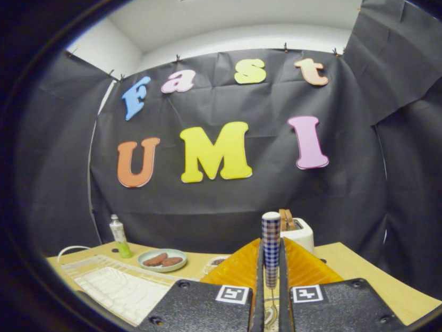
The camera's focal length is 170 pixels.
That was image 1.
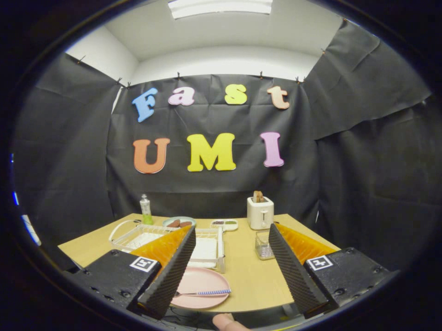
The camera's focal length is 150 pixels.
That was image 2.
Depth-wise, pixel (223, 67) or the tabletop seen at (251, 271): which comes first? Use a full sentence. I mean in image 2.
Of pixel (223, 67) and the tabletop seen at (251, 271), the one in front from the camera's view is the tabletop seen at (251, 271).
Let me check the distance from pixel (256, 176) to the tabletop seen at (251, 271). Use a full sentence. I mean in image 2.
From pixel (256, 176) to the tabletop seen at (251, 271) it is 83 cm.
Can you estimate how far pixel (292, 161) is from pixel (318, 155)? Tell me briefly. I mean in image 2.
Straight-line distance, pixel (318, 155) to pixel (292, 161): 27 cm.
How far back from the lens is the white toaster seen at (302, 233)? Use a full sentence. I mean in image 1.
The distance between the lens and the white toaster seen at (302, 233) is 38 cm.
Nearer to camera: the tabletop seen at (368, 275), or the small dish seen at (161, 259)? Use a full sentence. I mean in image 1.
Between the tabletop seen at (368, 275) and the small dish seen at (161, 259), the one closer to the camera is the tabletop.
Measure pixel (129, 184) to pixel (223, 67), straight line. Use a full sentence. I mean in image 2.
The straight-line distance between pixel (129, 184) and pixel (223, 67) is 155 cm.
